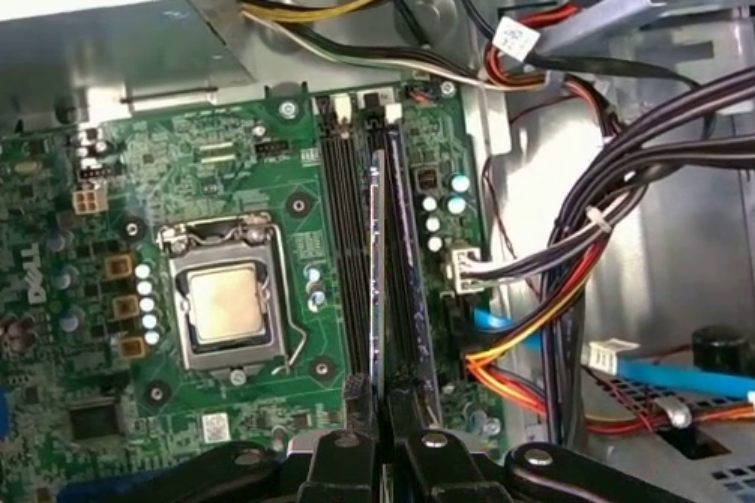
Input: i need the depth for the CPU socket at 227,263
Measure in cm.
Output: 26 cm
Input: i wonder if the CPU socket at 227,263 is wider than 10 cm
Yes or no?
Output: no
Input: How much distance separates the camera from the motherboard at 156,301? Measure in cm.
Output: 27 cm
